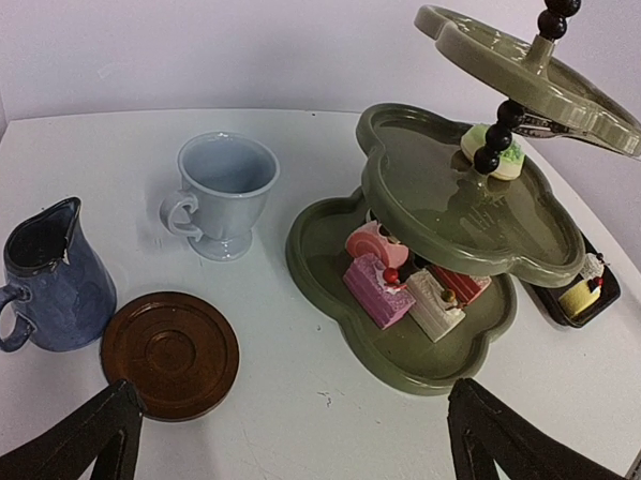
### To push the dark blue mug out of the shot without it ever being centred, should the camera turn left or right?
right

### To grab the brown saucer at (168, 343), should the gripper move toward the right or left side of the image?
left

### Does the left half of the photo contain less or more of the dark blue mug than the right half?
more

